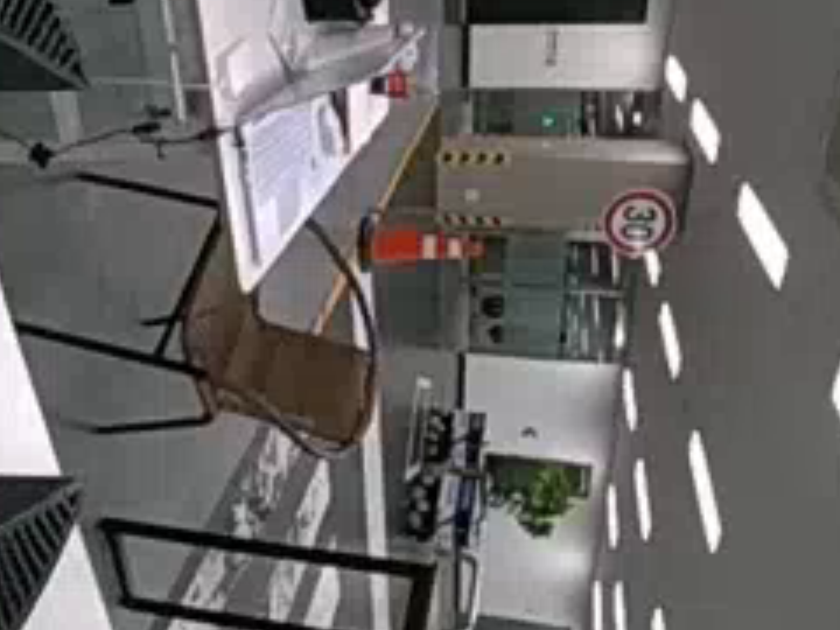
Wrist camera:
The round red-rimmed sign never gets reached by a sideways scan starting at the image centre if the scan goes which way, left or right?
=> Left
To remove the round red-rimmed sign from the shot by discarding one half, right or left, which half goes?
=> Right
